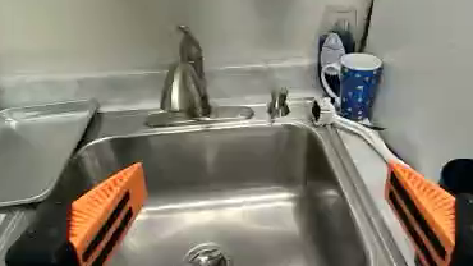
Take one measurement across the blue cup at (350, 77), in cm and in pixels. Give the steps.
Physical size ≈ 13.9 cm
Edges: (341, 112), (357, 53)
Apparent size = sqrt((357 - 341)^2 + (112 - 53)^2) = 61 px
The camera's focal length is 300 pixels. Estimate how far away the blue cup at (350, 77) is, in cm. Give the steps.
Depth = focal length * physical size / apparent size = 300 * 13.9 / 61 = 68.4 cm
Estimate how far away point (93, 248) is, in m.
0.128
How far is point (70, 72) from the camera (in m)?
0.746
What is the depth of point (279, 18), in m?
0.744
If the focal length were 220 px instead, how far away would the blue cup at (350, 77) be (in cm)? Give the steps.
Depth = focal length * physical size / apparent size = 220 * 13.9 / 61 = 50.1 cm
